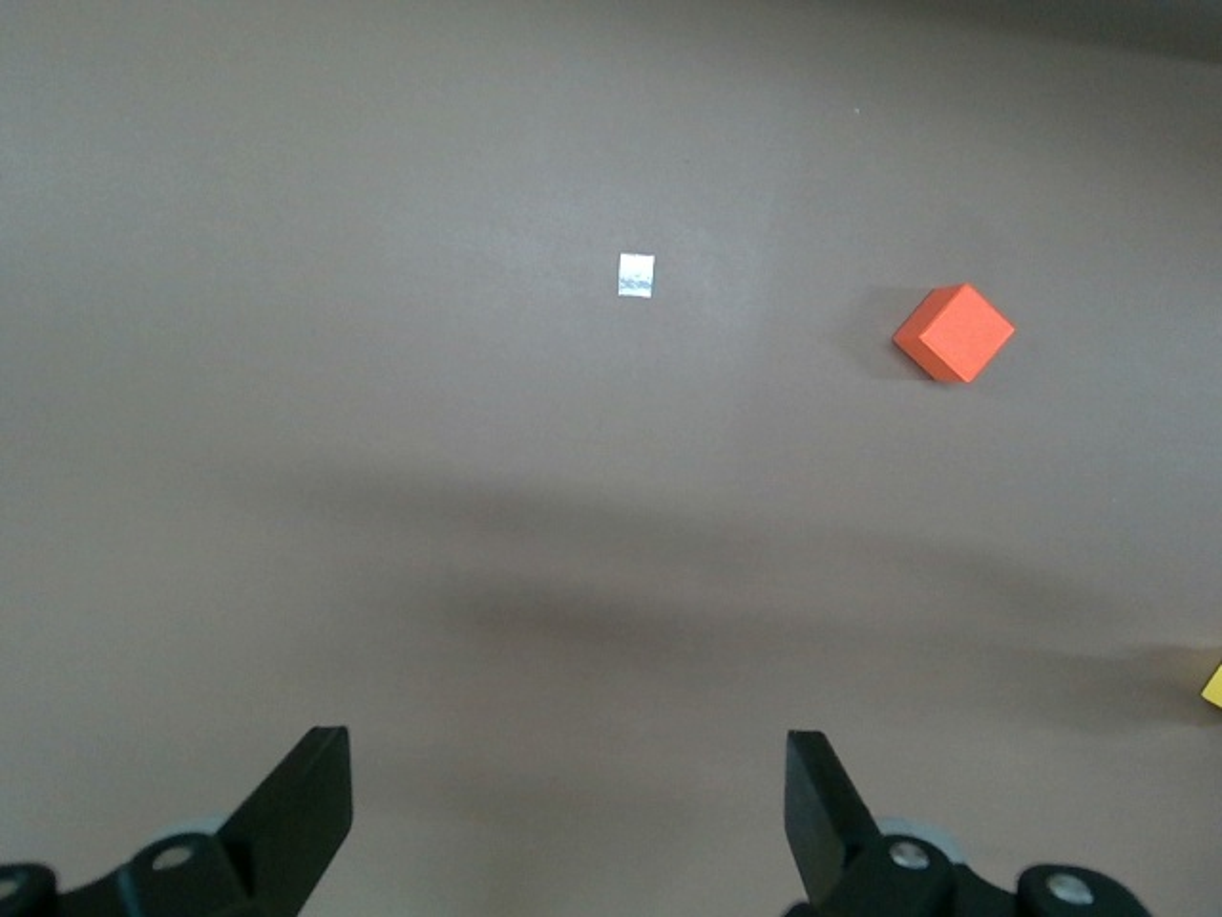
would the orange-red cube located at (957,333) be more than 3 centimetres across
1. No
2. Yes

2

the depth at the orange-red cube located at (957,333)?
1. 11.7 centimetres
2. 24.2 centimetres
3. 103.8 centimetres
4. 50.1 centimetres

4

